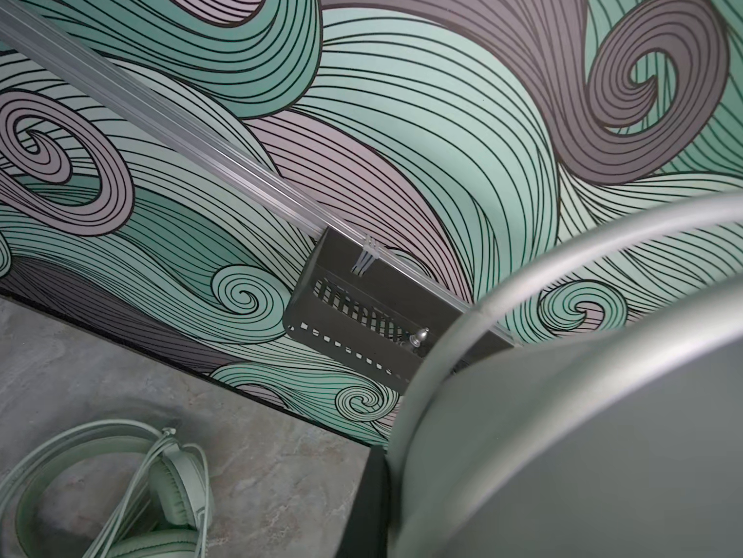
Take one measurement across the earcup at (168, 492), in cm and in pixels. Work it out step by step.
Real size ≈ 8.1 cm
Opposite edges: (155, 461), (183, 526)
Apparent size = √((183 − 155)² + (526 − 461)²) = 71 px
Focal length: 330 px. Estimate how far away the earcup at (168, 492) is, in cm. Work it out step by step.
Depth = focal length × real size ÷ apparent size = 330 × 8.1 ÷ 71 = 37.6 cm
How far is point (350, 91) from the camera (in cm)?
36.0
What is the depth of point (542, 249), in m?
0.457
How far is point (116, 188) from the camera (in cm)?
43.2
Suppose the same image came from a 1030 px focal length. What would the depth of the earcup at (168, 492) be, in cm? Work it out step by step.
Depth = focal length × real size ÷ apparent size = 1030 × 8.1 ÷ 71 = 117.5 cm
